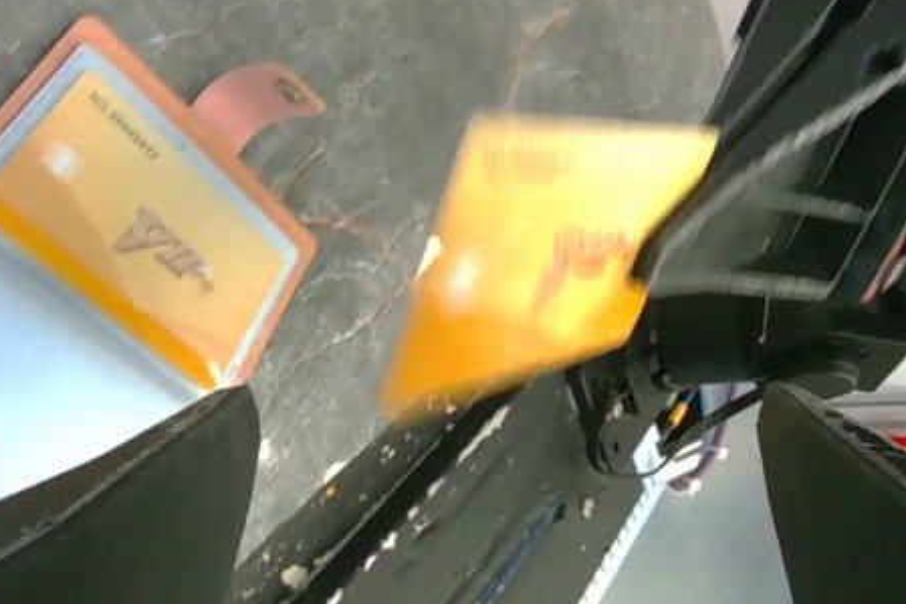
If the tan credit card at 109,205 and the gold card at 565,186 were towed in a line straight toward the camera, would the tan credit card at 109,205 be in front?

No

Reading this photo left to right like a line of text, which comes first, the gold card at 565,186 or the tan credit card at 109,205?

The tan credit card

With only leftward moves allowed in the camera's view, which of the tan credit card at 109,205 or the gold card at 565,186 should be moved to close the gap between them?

The gold card

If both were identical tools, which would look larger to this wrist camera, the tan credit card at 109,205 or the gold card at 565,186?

The gold card

